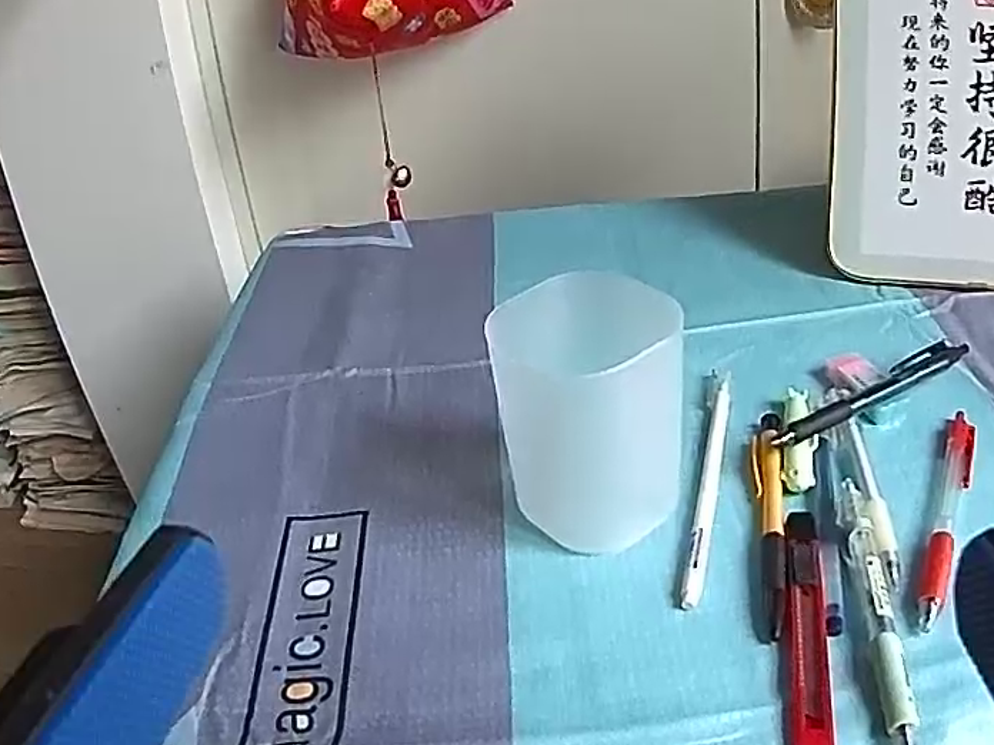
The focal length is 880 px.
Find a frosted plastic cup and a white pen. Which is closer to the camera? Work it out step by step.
Frosted plastic cup: at (616, 391), depth ≈ 31.5 cm
White pen: at (720, 386), depth ≈ 44.6 cm
Compare the depths: 31.5 < 44.6
Closer to the camera: frosted plastic cup
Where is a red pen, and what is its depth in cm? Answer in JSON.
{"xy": [934, 585], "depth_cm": 31.3}
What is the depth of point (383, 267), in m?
0.581
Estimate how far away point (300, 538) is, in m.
0.365
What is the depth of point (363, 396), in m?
0.454
